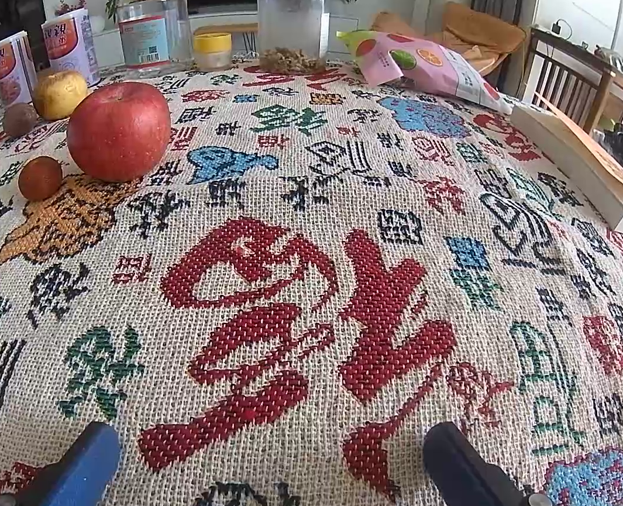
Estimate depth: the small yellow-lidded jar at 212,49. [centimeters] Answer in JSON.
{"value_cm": 37.2}
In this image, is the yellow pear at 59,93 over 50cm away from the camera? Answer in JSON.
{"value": false}
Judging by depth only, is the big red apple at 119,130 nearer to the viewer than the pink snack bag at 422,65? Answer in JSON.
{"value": true}
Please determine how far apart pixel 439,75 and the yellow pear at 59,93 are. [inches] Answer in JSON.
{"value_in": 15.6}
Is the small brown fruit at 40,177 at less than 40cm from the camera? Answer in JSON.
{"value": true}
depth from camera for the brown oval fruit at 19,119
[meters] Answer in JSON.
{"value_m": 0.257}
